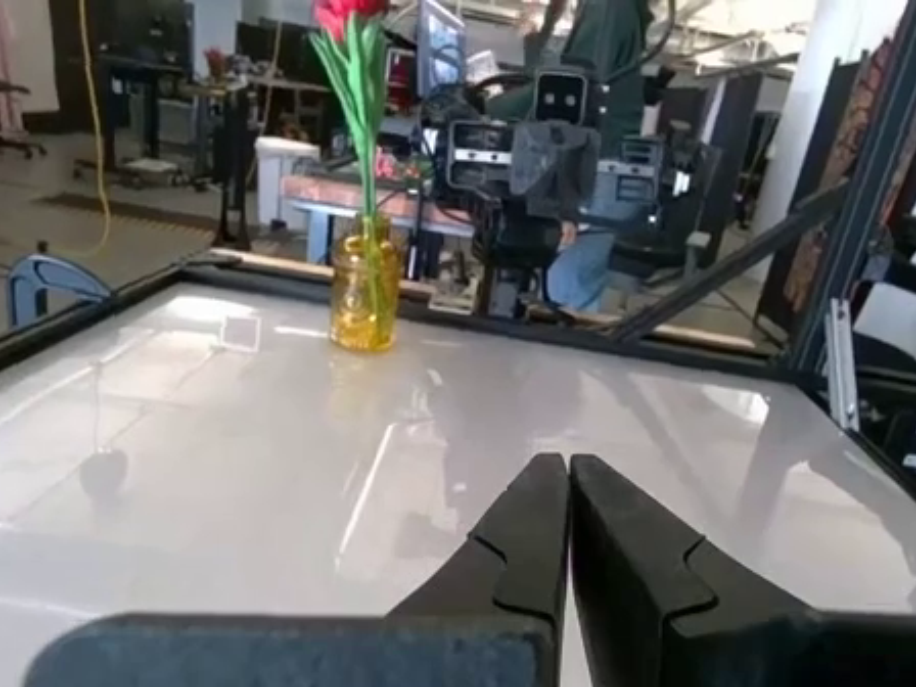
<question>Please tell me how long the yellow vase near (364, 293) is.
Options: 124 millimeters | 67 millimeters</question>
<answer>124 millimeters</answer>
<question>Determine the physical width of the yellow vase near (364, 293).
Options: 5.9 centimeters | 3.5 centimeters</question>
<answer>5.9 centimeters</answer>
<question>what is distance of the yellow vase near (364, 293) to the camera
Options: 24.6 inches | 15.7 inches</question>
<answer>24.6 inches</answer>
